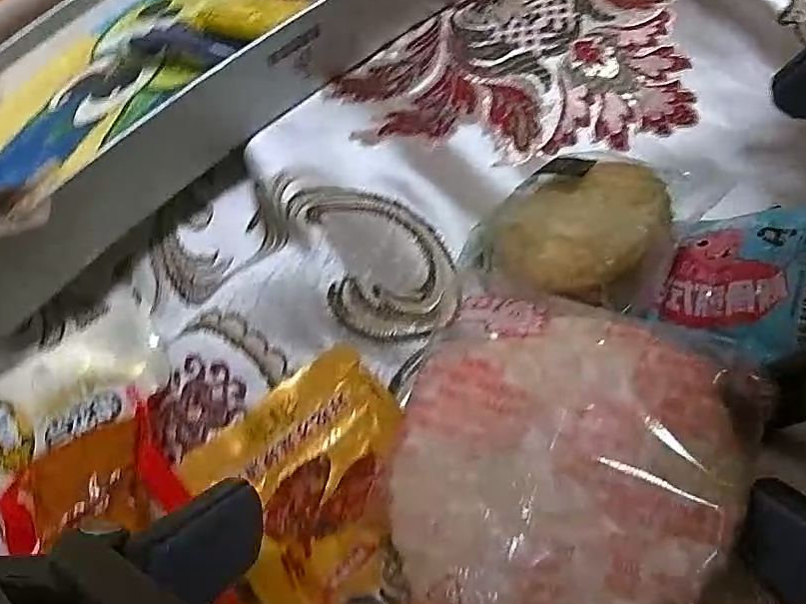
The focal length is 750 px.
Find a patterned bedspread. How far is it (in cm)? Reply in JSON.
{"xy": [593, 57], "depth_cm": 28.0}
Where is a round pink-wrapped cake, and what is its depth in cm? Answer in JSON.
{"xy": [574, 475], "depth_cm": 14.1}
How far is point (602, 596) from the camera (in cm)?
13.2
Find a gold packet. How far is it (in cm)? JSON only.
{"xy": [315, 497], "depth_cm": 18.3}
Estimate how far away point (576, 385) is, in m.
0.150
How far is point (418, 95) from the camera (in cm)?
28.0
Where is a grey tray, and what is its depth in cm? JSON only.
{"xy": [293, 57], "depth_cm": 26.9}
